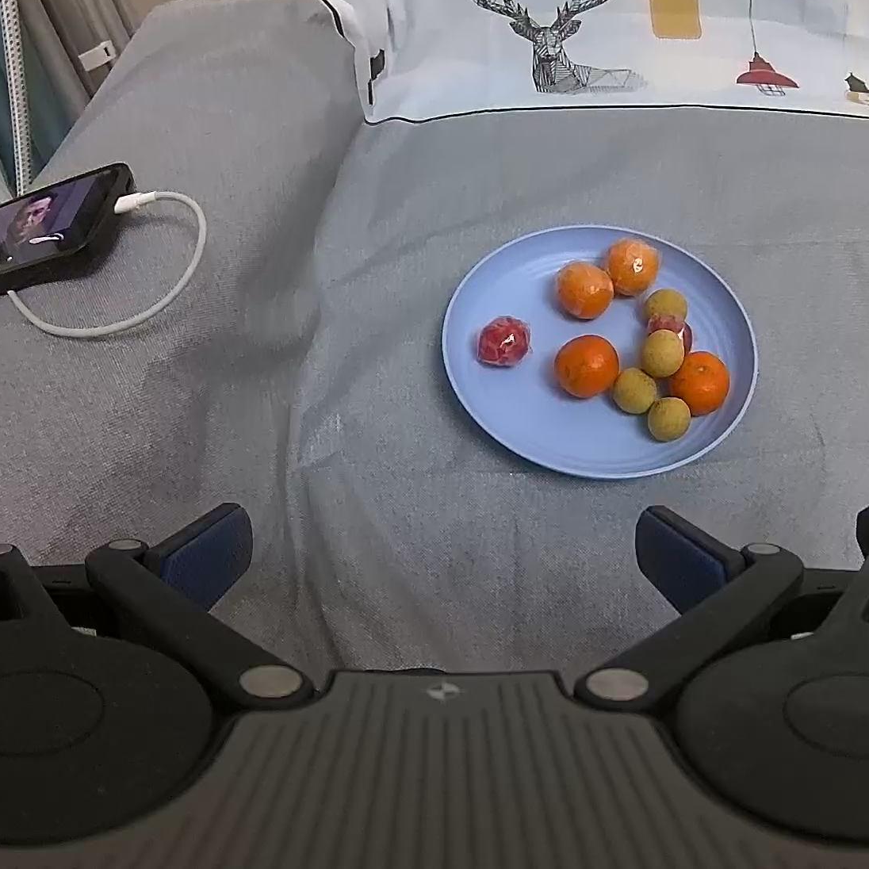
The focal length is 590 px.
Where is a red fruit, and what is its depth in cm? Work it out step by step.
Pixel: (506, 337)
Opposite edges: (477, 340), (529, 340)
Apparent size = 529 − 477 = 52 px
Real size ≈ 3.2 cm
Distance = focal length × real size ÷ apparent size = 590 × 3.2 ÷ 52 = 36.3 cm
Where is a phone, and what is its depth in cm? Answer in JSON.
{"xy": [44, 237], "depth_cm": 24.2}
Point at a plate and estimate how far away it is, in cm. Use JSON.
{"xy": [519, 405], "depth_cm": 35.2}
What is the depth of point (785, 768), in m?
0.041
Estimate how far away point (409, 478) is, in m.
0.335
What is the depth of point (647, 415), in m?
0.335
